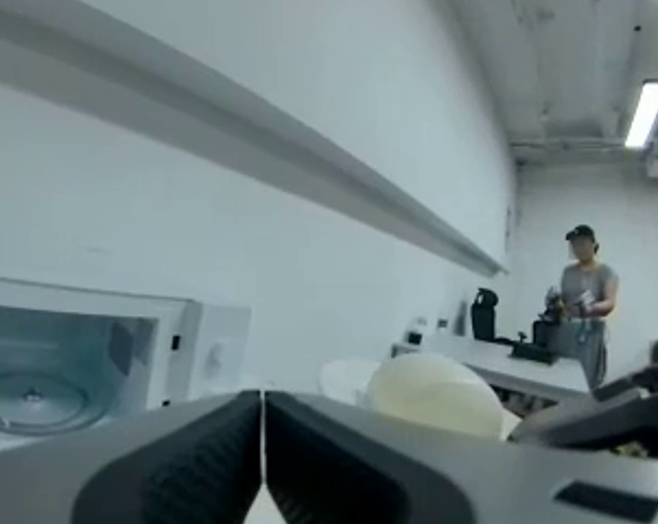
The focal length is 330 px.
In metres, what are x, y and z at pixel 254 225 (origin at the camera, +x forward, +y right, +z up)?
(0.939, -0.216, 0.105)

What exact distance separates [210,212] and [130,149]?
0.871 feet

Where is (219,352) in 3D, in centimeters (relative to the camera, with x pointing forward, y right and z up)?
(45.0, -15.3, -13.3)

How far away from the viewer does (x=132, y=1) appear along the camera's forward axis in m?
0.435

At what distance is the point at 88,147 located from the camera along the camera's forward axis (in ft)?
1.801

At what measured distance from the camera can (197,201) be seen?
782 millimetres

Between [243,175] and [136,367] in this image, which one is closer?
[136,367]

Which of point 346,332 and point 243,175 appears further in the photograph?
point 346,332

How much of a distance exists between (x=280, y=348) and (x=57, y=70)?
996 mm

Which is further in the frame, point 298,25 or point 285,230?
point 285,230

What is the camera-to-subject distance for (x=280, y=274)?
1.047 metres

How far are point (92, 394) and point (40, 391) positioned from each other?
3.38 inches

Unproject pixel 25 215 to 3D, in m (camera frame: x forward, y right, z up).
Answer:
(0.466, -0.578, 0.082)

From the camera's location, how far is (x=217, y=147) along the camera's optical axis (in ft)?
2.651

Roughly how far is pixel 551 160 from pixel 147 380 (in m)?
4.835

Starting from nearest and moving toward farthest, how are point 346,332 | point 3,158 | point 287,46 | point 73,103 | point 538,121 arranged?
point 3,158 < point 73,103 < point 287,46 < point 346,332 < point 538,121

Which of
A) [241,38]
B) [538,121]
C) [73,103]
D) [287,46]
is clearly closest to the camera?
[73,103]

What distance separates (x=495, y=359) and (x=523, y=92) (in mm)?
2432

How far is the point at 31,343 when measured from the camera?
17.71 inches

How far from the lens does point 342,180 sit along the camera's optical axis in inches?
49.73

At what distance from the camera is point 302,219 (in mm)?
1105

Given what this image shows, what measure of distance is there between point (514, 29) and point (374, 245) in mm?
2067

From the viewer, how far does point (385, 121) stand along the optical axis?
1.201m
